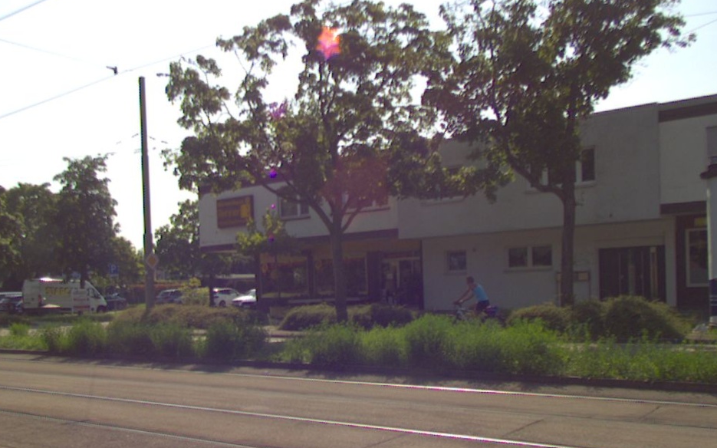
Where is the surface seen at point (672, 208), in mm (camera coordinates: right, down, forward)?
(10246, -417, 27065)

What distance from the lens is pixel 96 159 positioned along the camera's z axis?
46.5 m

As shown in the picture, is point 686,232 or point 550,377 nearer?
point 550,377

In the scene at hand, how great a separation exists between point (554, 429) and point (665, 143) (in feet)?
71.4

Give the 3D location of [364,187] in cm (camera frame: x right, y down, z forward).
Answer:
(13, -98, 2196)

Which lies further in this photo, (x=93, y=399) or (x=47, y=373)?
(x=47, y=373)

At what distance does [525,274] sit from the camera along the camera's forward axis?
31.6m

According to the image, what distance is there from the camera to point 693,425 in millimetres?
7942

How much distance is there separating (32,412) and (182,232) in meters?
58.0

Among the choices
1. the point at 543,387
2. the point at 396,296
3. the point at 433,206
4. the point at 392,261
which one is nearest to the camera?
the point at 543,387

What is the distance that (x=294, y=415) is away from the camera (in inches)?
348

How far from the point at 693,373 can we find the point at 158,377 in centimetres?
844

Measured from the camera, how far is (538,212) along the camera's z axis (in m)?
29.4

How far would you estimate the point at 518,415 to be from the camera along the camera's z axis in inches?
337

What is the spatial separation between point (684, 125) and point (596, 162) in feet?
9.34

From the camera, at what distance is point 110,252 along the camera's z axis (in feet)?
149

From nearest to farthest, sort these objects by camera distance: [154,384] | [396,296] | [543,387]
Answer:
1. [543,387]
2. [154,384]
3. [396,296]

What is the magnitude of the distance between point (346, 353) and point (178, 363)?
13.5 ft

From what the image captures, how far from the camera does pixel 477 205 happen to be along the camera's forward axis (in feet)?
101

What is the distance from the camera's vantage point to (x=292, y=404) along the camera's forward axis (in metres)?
9.72

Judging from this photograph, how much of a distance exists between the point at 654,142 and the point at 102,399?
2206 cm

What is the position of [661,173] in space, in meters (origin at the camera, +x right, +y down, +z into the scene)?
(9.96, -1.54, 27.33)

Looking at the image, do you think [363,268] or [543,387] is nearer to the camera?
[543,387]
